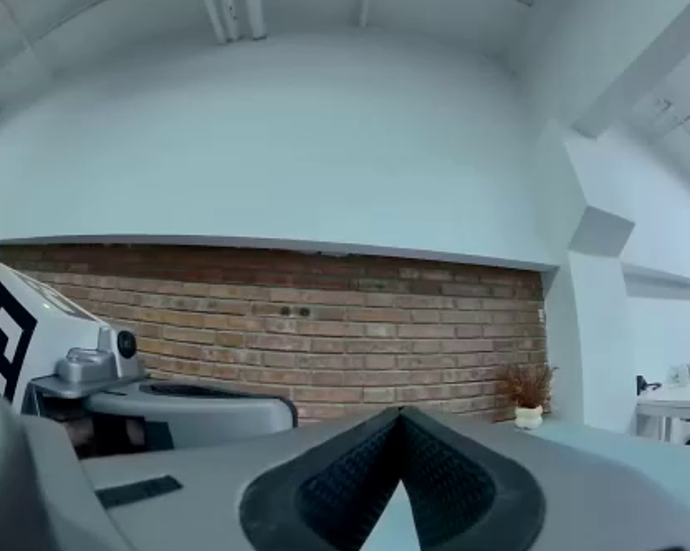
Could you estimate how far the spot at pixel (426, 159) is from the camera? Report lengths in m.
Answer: The camera is separated from the spot at pixel (426, 159) by 0.977 m.
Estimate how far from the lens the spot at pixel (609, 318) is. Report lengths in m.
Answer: Measured from the camera, the spot at pixel (609, 318) is 0.703 m away.
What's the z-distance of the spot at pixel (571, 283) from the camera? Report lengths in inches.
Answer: In camera coordinates, the spot at pixel (571, 283) has a depth of 30.4 in.
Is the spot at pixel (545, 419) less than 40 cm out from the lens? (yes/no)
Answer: no
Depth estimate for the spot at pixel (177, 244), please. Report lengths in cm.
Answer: The spot at pixel (177, 244) has a depth from the camera of 94.4 cm.
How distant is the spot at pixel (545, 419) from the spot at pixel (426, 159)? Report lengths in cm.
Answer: The segment joining the spot at pixel (426, 159) and the spot at pixel (545, 419) has a length of 123.1 cm.
